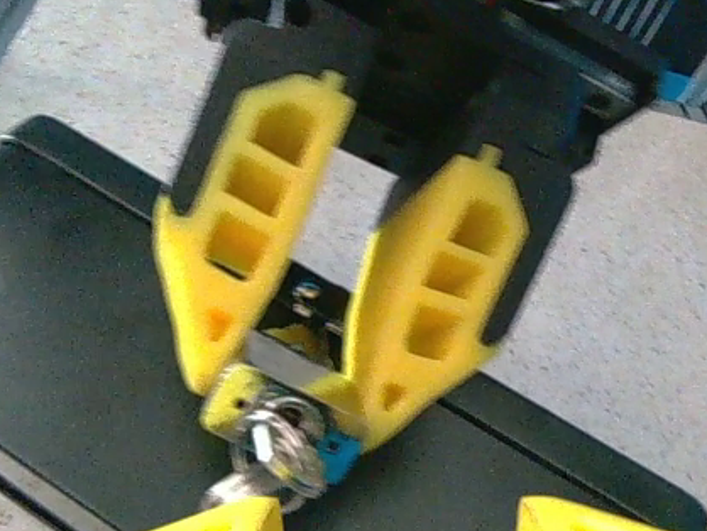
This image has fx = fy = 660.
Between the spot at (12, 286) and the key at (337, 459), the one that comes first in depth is the key at (337, 459).
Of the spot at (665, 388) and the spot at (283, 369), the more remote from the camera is the spot at (665, 388).
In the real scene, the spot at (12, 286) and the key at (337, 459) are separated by 0.105 m, point to point.
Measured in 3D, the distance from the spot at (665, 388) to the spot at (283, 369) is 0.393 m.
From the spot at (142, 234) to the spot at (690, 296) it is 0.459 m.
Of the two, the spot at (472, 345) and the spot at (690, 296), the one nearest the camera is the spot at (472, 345).
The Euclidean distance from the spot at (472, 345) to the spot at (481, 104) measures 0.049 m.
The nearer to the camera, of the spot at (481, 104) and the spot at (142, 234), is the spot at (481, 104).
